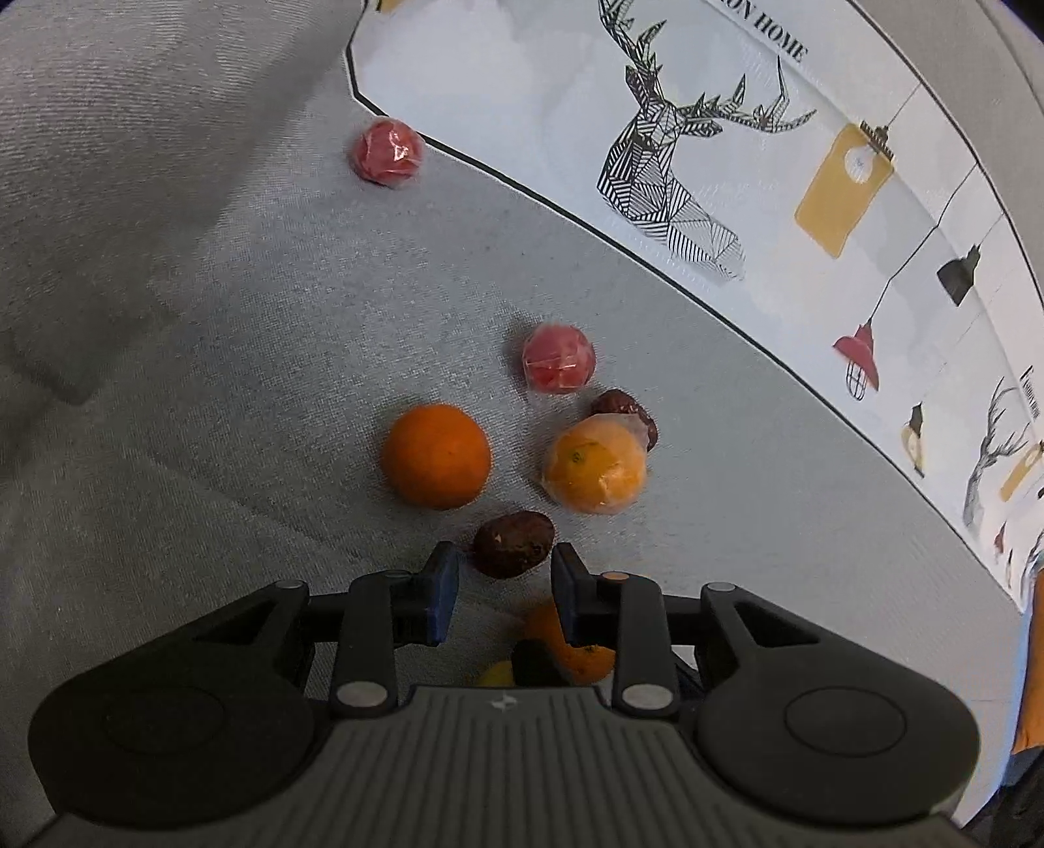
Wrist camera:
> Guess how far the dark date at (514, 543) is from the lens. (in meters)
0.173 m.
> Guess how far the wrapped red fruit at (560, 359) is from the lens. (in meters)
0.194 m.
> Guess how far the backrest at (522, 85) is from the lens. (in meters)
0.256 m.
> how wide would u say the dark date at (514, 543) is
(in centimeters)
2.3 cm.
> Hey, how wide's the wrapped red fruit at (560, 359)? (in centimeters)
3.1 cm.
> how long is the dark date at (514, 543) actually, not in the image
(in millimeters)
34 mm.
